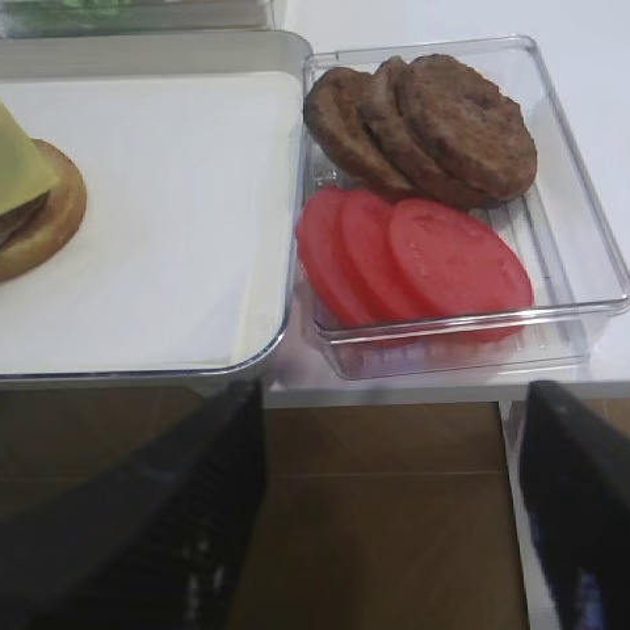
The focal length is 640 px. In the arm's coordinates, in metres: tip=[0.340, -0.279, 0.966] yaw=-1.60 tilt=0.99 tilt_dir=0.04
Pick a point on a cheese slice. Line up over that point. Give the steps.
Cheese slice: pixel (12, 173)
Spot straight below the gripper: (434, 585)
Offset right in the image: about -0.200 m
Offset up in the image: about 0.184 m
Image right, in the arm's axes = (cos(yaw), sin(yaw)) = (cos(-1.60), sin(-1.60)) = (-0.029, -1.000)
Image up, in the arm's axes = (-sin(yaw), cos(yaw)) = (1.000, -0.029)
Move = offset right * image right + offset up * image up = -0.200 * (-0.029, -1.000) + 0.184 * (1.000, -0.029) = (0.190, 0.195) m
Target = tip + move = (0.340, -0.279) + (0.190, 0.195) = (0.530, -0.084) m
Distance to move = sqrt(0.190^2 + 0.195^2) = 0.272 m
Lined up before moving (within 0.02 m)? 0.272 >= 0.02, so no
